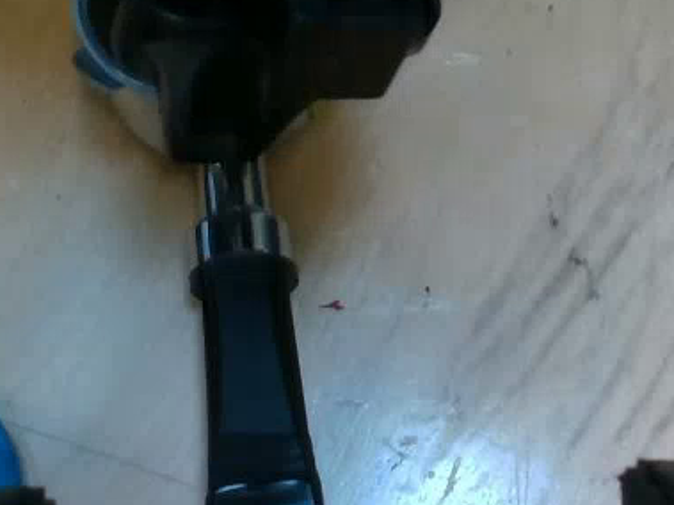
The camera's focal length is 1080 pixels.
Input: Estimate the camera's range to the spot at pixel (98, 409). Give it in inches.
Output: About 10.2in.
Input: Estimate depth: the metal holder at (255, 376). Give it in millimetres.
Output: About 241mm.
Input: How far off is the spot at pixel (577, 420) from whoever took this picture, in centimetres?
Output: About 26.0cm.
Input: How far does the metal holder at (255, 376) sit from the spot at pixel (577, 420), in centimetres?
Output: About 8.0cm.
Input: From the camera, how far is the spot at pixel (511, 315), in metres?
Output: About 0.268m.
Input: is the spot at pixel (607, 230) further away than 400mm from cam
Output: No.
